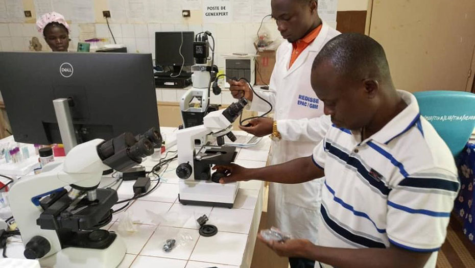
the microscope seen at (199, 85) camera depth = 55.7 in
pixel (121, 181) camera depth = 50.6 in
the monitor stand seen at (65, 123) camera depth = 45.4 in
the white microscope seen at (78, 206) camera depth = 36.5 in
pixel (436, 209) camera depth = 30.1 in
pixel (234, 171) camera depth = 45.7 in
